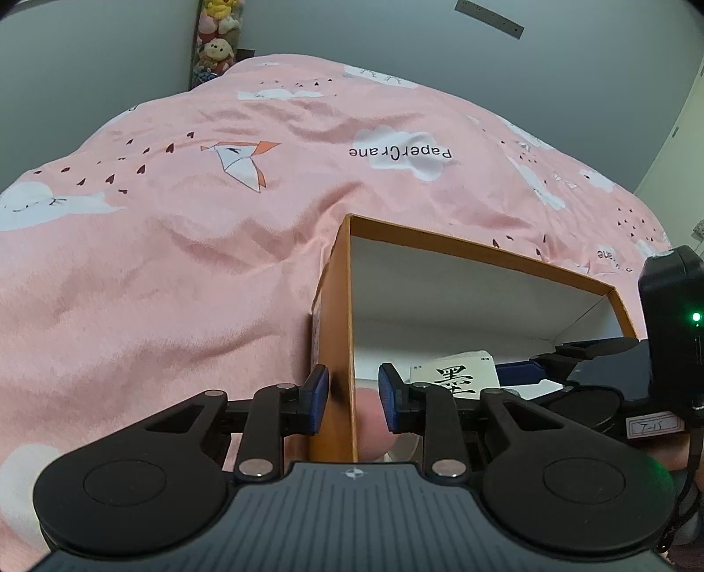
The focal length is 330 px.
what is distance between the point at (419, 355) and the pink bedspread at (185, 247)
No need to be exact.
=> ~218 millimetres
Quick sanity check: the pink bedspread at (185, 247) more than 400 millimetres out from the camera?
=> no
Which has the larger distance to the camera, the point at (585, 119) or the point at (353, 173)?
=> the point at (585, 119)
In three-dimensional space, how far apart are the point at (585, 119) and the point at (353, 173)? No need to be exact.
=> ~2134 millimetres
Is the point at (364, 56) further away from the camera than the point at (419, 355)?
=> yes
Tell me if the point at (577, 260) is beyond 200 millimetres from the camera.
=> yes
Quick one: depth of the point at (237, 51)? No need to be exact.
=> ~1536 millimetres
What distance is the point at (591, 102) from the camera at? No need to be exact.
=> ~1444 millimetres
